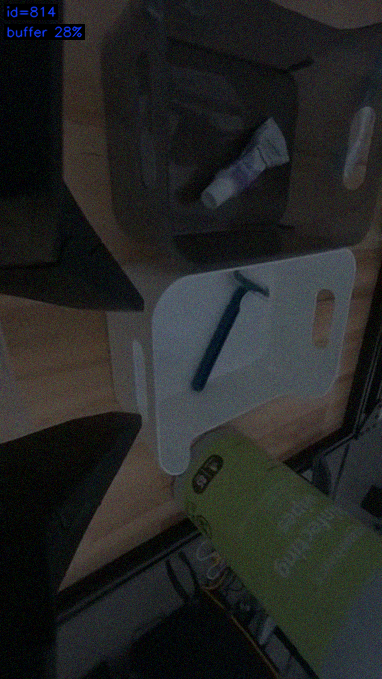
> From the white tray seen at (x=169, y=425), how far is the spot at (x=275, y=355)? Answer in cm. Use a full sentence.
The distance of the white tray seen at (x=169, y=425) from the spot at (x=275, y=355) is about 14.4 centimetres.
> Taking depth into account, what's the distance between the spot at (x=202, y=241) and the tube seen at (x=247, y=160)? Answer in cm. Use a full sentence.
The spot at (x=202, y=241) and the tube seen at (x=247, y=160) are 6.8 centimetres apart.
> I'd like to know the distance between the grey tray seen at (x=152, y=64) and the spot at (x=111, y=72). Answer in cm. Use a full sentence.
A string stretched from the grey tray seen at (x=152, y=64) to the spot at (x=111, y=72) would measure 5.5 centimetres.
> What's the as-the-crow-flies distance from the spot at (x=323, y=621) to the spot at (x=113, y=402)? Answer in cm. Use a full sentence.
Measured point to point, the spot at (x=323, y=621) and the spot at (x=113, y=402) are 21.1 centimetres apart.
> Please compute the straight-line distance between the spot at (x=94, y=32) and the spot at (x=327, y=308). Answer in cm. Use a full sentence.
In the real scene, the spot at (x=94, y=32) and the spot at (x=327, y=308) are separated by 35.1 centimetres, point to point.
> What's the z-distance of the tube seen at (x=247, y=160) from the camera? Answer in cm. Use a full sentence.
Along the camera's viewing axis, the tube seen at (x=247, y=160) is 25.0 centimetres out.
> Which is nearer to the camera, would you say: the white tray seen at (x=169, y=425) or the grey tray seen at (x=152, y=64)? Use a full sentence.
Of the white tray seen at (x=169, y=425) and the grey tray seen at (x=152, y=64), the shallower in depth is the grey tray.
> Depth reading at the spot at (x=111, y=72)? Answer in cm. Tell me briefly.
The depth of the spot at (x=111, y=72) is 18.7 centimetres.
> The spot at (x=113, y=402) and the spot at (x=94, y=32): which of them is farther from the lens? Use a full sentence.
Looking at the spot at (x=113, y=402) and the spot at (x=94, y=32), the one further back is the spot at (x=113, y=402).
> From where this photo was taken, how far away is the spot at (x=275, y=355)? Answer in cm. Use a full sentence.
Seen from the camera, the spot at (x=275, y=355) lies at a depth of 35.5 centimetres.
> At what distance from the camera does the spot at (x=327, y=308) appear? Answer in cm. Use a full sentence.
From the viewpoint of this photo, the spot at (x=327, y=308) is 42.5 centimetres away.
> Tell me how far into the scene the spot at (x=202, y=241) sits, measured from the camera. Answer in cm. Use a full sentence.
The spot at (x=202, y=241) appears at a camera distance of 25.1 centimetres.
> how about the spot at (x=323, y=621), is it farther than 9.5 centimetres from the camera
Yes.
